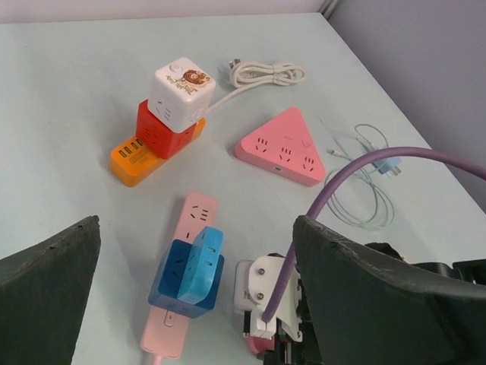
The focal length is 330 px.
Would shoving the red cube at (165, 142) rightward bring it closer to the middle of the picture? yes
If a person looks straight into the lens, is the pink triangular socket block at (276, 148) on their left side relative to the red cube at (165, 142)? yes
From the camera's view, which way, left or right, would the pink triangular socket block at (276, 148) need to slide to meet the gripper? left
